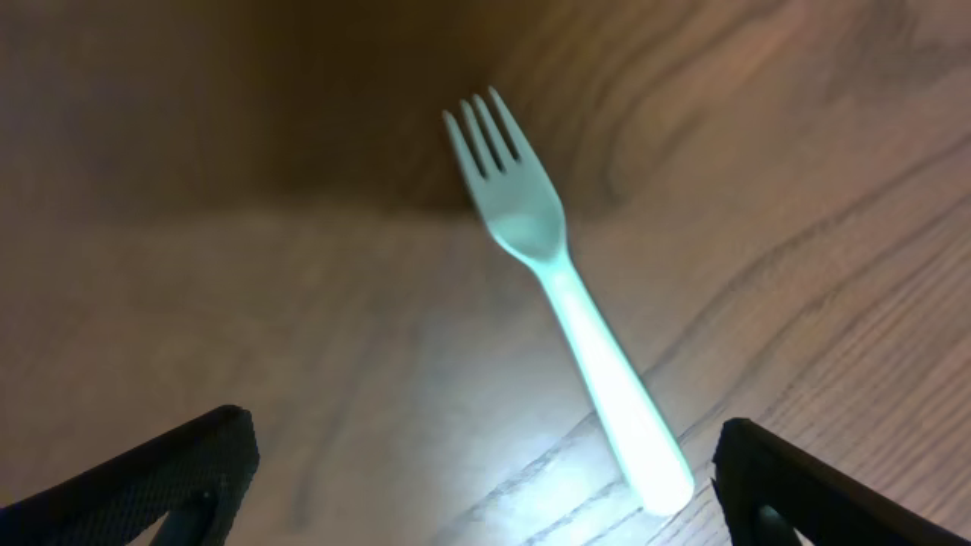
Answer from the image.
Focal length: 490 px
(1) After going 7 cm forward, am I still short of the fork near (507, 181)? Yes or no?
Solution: Yes
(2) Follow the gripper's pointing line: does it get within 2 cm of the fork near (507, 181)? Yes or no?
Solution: No
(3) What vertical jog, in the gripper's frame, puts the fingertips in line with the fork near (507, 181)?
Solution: Up by 2.9 cm
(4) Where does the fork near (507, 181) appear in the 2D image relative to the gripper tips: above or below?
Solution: Above
